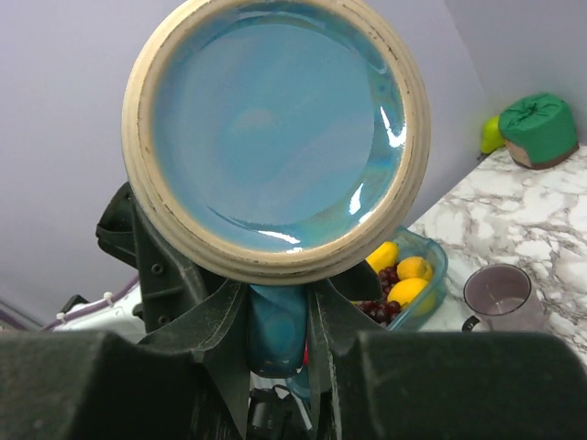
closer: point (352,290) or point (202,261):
Point (202,261)
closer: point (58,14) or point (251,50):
Point (251,50)
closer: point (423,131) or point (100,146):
Point (423,131)
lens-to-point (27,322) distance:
70.5 cm
